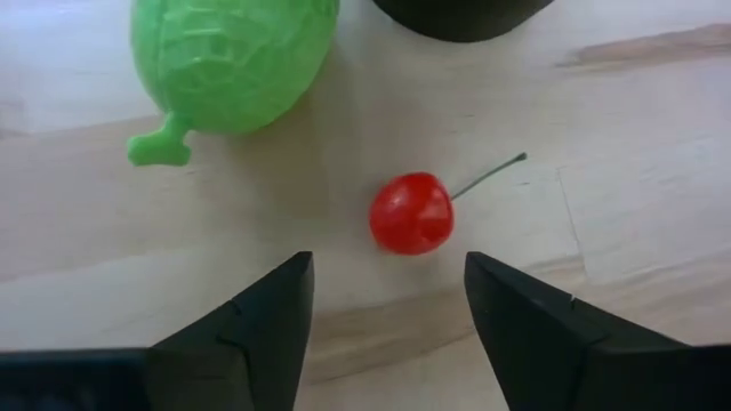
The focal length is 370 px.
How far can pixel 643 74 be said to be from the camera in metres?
0.14

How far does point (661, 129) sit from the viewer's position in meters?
0.14

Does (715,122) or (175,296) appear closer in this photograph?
(175,296)

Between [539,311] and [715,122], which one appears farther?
[715,122]

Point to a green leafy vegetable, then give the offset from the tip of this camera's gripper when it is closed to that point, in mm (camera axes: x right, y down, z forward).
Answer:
(231, 57), offset (-41, -53, -23)

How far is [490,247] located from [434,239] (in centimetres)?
2.9

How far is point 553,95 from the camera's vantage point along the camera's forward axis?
0.455 feet

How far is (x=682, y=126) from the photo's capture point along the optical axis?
143mm

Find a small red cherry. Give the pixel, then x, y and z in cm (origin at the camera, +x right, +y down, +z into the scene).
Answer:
(411, 214), at (1.4, 0.3, 10.7)

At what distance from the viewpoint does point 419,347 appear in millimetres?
121

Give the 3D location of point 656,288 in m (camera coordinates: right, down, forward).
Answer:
(0.106, 0.030, 0.133)

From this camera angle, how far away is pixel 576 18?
0.473 feet

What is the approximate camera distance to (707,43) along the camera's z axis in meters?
0.15

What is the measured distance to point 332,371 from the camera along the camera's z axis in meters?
0.12

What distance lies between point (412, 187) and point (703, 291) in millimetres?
118

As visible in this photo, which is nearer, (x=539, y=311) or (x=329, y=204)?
(x=539, y=311)

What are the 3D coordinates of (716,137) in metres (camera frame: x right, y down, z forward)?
(0.138, -0.026, 0.143)

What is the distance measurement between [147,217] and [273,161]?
0.143 ft

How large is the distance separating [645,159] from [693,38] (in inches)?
2.26
